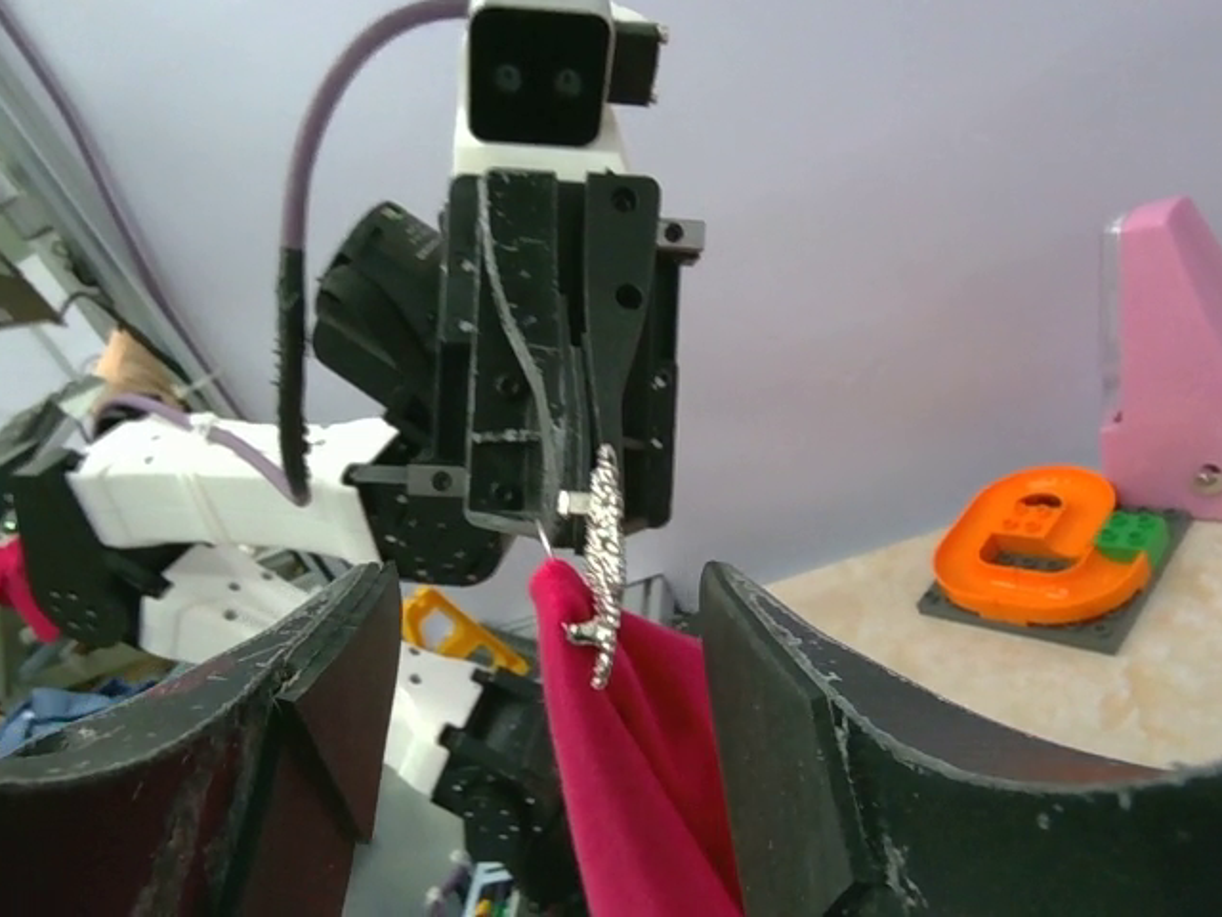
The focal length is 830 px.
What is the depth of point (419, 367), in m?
0.325
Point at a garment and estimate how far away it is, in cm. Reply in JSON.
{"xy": [631, 730], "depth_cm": 17.9}
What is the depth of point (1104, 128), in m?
0.555
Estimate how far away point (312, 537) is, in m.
0.394
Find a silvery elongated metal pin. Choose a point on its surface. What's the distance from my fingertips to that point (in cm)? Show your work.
Where the fingertips would meet: at (545, 578), depth: about 14.9 cm
Silvery elongated metal pin: at (592, 631), depth: about 15.8 cm
Ahead = object depth - fingertip depth = 15.8 - 14.9 = 0.9 cm
Right of the fingertips: about 0.9 cm
Down from the fingertips: about 1.2 cm
Distance = sqrt(ahead^2 + right^2 + down^2) = sqrt(0.9^2 + 0.9^2 + 1.2^2) = 1.7 cm
